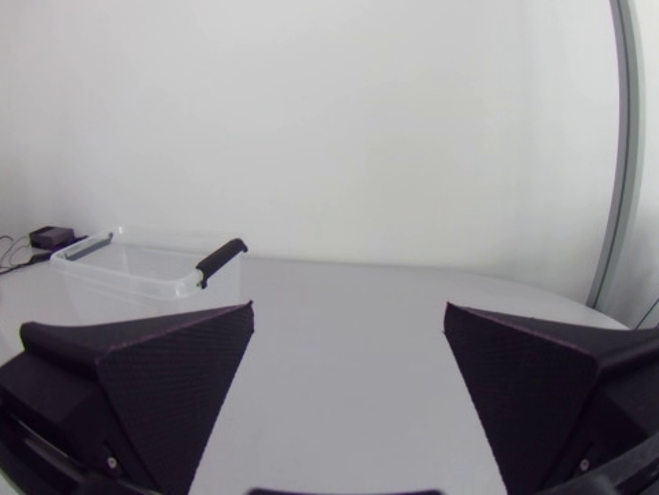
Query: Range to the point at (170, 15)?
Options: 1329 millimetres | 651 millimetres | 319 millimetres | 157 millimetres
Result: 651 millimetres
Query: Depth estimate for the point at (341, 44), please.
Options: 640 millimetres | 424 millimetres
Result: 640 millimetres
Query: What depth would a depth sensor at the camera report for the point at (228, 30)?
Options: 656 millimetres | 1261 millimetres | 341 millimetres
Result: 656 millimetres
Query: I want to know how far the point at (162, 222) is from the camera.
Options: 861 millimetres | 596 millimetres
Result: 861 millimetres
Query: At what distance from the camera does the point at (175, 17) appear?
Options: 197 millimetres | 1186 millimetres | 358 millimetres | 652 millimetres
Result: 652 millimetres
Query: how far is the point at (162, 222) from the point at (228, 30) in real life
Options: 910 millimetres | 585 millimetres
Result: 585 millimetres
Query: Please tell me the depth of the point at (591, 217) as seen from the camera.
Options: 1136 millimetres | 674 millimetres | 399 millimetres
Result: 674 millimetres
